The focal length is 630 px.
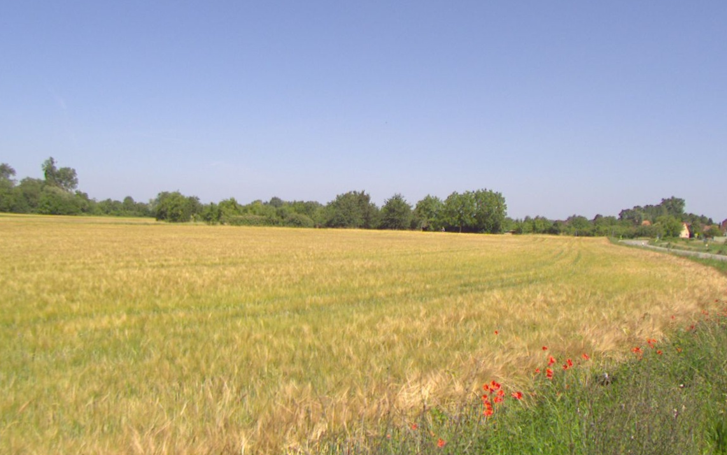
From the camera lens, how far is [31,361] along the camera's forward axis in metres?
7.49

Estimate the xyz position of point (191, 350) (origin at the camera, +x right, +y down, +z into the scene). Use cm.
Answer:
(-226, 154, 814)

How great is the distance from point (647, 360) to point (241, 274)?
1314 centimetres

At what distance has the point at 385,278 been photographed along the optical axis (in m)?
19.7

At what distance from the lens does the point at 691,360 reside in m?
8.10

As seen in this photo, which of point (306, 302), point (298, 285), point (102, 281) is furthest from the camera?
point (298, 285)

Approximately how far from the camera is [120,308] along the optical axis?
1206 centimetres

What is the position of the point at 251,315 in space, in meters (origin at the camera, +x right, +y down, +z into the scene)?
(-2.22, 1.69, 12.42)

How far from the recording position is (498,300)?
14204 mm

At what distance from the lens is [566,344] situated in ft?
26.0

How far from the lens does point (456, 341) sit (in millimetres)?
9223

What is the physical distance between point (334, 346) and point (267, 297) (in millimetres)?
6471

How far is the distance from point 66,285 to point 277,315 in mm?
5344

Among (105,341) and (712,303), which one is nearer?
(105,341)

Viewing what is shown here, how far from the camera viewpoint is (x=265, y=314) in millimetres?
12867

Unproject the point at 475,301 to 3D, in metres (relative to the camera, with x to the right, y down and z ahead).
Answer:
(2.43, 1.54, 13.90)

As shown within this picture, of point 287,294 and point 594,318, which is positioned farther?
point 287,294

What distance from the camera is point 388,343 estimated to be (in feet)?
29.8

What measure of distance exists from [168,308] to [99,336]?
11.1 feet

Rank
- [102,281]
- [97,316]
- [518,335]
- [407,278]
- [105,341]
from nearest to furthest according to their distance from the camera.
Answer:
[105,341]
[518,335]
[97,316]
[102,281]
[407,278]

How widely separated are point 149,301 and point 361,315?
4.83m

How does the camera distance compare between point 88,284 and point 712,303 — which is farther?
point 88,284

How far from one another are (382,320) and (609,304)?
19.5ft
